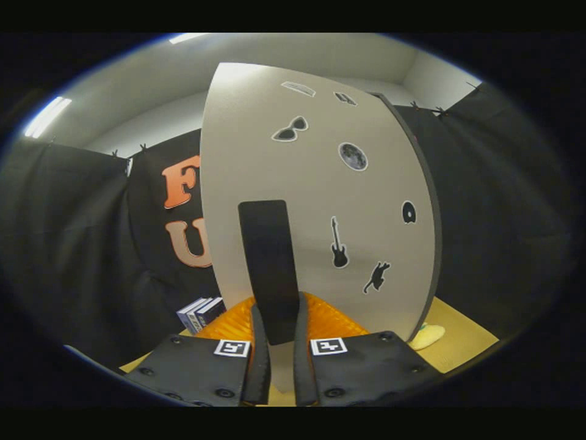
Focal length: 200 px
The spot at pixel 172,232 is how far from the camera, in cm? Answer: 89.5 centimetres
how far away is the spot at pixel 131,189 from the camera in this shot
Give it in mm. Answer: 931 millimetres
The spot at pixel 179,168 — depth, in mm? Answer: 952 millimetres
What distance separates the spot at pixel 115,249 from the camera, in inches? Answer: 30.0 inches
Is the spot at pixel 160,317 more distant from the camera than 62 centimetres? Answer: yes
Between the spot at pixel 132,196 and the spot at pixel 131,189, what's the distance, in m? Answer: 0.058 metres
